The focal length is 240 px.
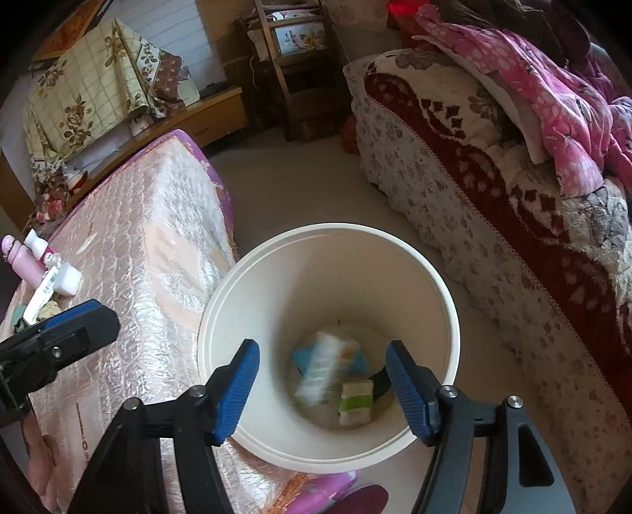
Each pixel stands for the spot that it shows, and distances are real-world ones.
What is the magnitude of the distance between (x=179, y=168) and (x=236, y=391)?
489 mm

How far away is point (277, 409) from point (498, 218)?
1.481 feet

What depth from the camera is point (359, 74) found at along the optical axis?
1.564 ft

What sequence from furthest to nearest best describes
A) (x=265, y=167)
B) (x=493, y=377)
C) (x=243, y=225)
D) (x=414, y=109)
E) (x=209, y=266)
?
(x=265, y=167), (x=243, y=225), (x=493, y=377), (x=414, y=109), (x=209, y=266)

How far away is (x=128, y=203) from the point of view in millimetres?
298

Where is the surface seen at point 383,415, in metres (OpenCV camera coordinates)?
(0.099, 0.213, 0.328)

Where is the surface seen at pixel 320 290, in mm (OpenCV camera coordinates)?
(1, 19, 383)

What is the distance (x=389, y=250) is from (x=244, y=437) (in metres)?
0.244

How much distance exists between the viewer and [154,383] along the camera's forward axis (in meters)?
0.133

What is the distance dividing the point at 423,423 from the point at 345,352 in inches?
12.36

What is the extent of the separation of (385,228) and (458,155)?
0.423m

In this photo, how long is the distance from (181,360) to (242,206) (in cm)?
90.4

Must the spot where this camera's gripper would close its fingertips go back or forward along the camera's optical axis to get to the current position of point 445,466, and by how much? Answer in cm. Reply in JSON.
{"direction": "back", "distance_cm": 8.8}

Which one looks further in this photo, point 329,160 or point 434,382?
point 329,160

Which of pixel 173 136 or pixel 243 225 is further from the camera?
pixel 243 225

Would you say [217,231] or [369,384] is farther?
[217,231]

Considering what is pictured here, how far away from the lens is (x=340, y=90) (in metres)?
1.024

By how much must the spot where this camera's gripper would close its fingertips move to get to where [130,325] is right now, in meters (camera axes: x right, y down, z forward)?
(-0.162, 0.004, 0.027)

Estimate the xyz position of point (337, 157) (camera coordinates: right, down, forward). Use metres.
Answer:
(0.083, -0.572, 1.044)

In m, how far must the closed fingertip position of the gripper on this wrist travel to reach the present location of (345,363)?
0.262

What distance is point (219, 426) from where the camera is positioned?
2.50 inches

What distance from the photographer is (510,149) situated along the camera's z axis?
10.83 inches

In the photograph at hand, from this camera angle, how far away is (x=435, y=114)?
349 mm

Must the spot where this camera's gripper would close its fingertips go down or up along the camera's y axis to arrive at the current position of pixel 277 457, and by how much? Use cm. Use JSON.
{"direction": "down", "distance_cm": 11.5}

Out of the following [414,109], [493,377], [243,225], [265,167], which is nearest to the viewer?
[414,109]

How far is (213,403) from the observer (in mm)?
69

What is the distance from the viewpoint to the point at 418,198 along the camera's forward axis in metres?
0.583
